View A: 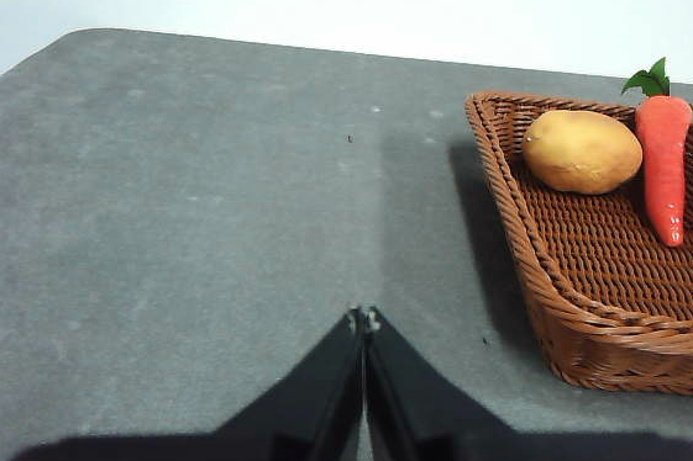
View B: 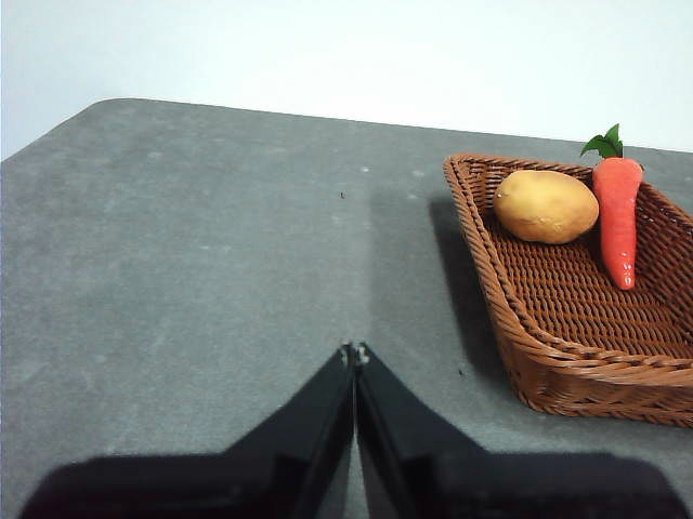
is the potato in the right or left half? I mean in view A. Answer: right
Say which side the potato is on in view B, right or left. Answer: right
